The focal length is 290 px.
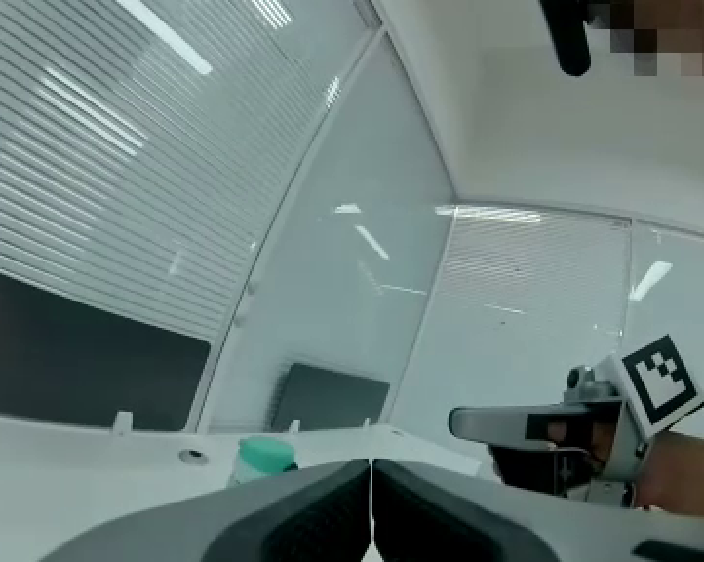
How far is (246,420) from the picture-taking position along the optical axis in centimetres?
82.8

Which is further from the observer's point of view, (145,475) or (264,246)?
(264,246)

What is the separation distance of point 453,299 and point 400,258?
0.545 metres

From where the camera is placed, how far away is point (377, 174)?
1.222 meters

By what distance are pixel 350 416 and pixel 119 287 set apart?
3.523ft

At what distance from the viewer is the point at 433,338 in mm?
1758

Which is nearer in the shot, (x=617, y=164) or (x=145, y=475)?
(x=145, y=475)

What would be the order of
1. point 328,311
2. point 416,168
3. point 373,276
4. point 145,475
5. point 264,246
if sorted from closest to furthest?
point 145,475 → point 264,246 → point 328,311 → point 373,276 → point 416,168

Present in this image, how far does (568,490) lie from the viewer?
0.158 meters

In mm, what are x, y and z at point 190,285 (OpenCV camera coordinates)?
(-383, 5, 658)

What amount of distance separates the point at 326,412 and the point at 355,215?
795mm

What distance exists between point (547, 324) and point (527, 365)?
0.857ft

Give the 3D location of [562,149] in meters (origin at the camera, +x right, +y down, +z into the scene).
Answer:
(1.466, -0.982, 1.753)

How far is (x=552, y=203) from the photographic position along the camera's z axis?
165.5 cm

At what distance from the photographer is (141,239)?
0.555 m

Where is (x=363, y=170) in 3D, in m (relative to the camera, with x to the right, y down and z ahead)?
(0.043, -0.437, 1.148)

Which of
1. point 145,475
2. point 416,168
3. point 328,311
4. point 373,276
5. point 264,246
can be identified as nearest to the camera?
point 145,475

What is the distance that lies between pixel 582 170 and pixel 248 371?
2.260m

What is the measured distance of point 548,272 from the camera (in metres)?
1.543

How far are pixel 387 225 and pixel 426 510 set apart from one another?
4.322ft

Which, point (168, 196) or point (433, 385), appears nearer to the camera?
point (168, 196)

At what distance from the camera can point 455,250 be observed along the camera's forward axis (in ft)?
6.272

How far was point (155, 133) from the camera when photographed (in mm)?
545
